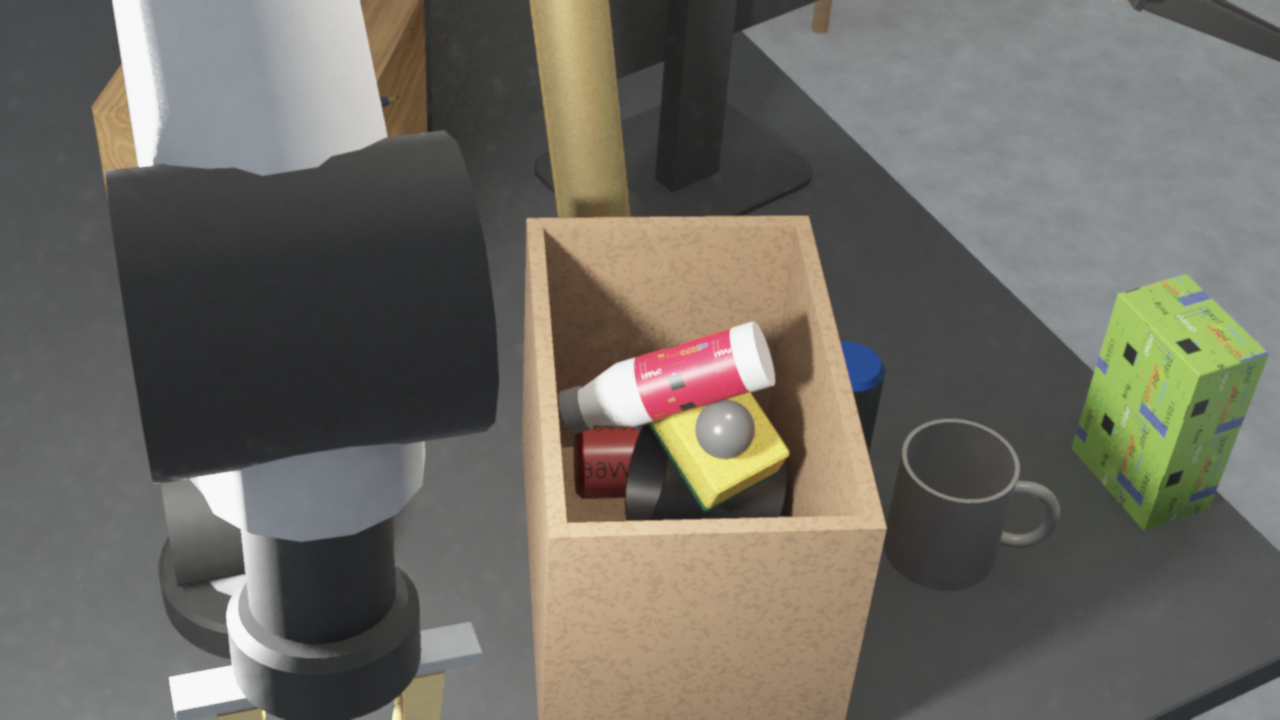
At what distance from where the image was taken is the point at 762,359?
3.948ft

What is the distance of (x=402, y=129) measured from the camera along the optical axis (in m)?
1.726

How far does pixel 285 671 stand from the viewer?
673 millimetres

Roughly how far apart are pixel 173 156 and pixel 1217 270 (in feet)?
7.600

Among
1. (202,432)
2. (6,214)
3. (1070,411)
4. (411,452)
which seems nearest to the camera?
(202,432)

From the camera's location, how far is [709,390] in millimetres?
1205

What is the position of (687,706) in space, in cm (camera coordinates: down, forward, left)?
(22.4, 119.7, -3.1)

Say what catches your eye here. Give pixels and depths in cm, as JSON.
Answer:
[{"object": "monitor", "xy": [691, 138], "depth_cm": 164.8}, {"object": "box", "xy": [1167, 400], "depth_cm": 134.2}]

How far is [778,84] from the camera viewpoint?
1832 mm

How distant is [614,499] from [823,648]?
0.912 feet

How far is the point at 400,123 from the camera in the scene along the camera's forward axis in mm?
1733

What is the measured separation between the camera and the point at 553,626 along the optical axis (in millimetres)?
1131

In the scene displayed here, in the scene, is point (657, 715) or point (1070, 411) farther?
point (1070, 411)

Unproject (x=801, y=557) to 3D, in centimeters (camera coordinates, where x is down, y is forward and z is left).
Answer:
(11.8, 110.8, -9.7)

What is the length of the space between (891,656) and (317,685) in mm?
703

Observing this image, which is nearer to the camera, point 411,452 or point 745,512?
point 411,452

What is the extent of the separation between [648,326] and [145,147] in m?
0.482

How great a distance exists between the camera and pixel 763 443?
125.5cm
